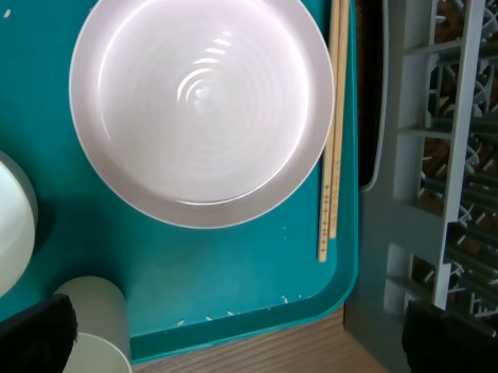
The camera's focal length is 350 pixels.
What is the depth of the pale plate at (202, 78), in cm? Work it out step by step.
Real span ≈ 18.4 cm
Opposite edges: (72, 113), (332, 113)
Span in the image = 332 − 72 = 260 px
Depth = focal length × real span / span in the image = 350 × 18.4 / 260 = 24.8 cm
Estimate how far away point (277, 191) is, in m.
0.28
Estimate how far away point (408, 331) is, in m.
0.09
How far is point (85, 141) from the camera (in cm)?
22.9
